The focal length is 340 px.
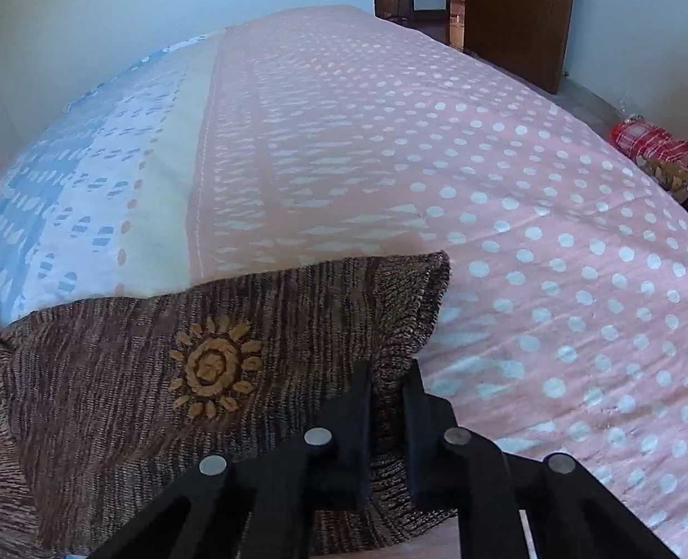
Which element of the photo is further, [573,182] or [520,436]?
[573,182]

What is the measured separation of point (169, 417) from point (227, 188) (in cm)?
17.3

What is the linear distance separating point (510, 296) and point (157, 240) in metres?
0.236

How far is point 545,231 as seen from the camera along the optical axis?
0.564 ft

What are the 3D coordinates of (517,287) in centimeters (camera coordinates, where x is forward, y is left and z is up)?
(15.5, -8.6, -0.4)

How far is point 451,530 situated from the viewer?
9.8 centimetres

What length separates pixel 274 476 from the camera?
0.066 m

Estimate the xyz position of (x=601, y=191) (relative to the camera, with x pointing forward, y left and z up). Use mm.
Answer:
(184, -179, 63)

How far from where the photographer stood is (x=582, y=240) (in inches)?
6.40

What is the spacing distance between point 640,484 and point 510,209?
17.0 centimetres

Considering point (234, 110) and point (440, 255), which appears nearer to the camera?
point (440, 255)

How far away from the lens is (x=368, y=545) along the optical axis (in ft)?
0.329

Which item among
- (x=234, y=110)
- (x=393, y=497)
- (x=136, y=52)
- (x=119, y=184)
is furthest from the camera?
(x=136, y=52)

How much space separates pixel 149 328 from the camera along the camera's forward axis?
0.179m

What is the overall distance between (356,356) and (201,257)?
0.126 meters

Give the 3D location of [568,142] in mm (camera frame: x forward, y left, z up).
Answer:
(224, -185, 117)

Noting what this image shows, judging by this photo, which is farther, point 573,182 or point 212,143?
point 212,143

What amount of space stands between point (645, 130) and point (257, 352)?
5.301ft

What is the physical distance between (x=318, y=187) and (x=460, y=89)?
20.4cm

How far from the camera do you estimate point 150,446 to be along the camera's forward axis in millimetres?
132

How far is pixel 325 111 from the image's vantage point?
0.983ft

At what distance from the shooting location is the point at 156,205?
0.835ft

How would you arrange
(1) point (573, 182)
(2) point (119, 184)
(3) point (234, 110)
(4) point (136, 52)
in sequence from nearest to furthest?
(1) point (573, 182), (2) point (119, 184), (3) point (234, 110), (4) point (136, 52)
